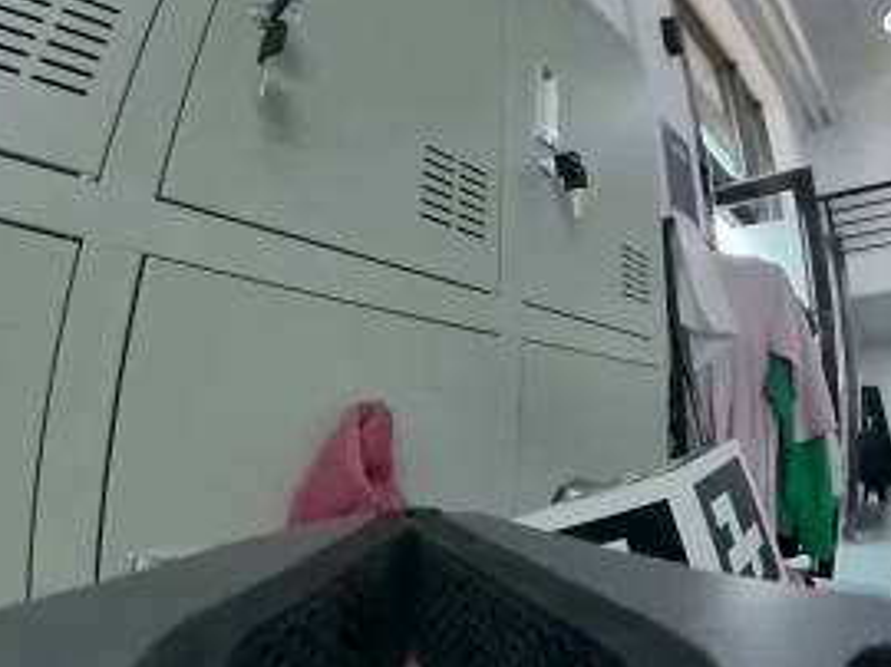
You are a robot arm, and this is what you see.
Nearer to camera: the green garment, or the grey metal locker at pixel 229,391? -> grey metal locker
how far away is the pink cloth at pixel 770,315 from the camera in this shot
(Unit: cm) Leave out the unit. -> 102.5
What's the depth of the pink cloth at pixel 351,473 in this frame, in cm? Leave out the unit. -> 25.4
